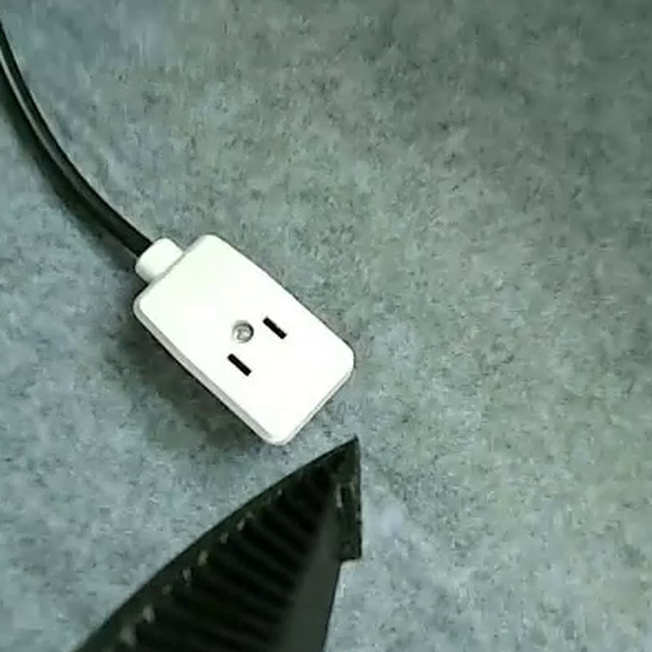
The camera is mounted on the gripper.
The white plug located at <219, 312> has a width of 1.2 inches.
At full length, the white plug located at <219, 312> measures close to 2.3 inches.
